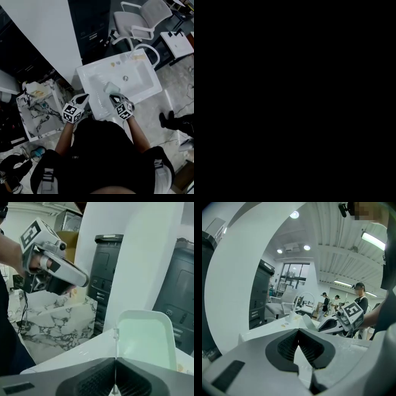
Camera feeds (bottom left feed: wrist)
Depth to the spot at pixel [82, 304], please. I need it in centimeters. Its depth is about 55.7 centimeters.
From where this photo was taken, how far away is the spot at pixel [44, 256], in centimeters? The depth is 18.8 centimeters.
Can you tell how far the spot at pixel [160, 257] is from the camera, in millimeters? I'd estimate 301 millimeters.
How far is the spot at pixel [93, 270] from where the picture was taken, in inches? Roughly 41.4 inches from the viewpoint.
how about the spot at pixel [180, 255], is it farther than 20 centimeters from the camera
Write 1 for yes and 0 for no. 1
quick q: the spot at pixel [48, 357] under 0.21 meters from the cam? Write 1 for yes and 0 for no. 0
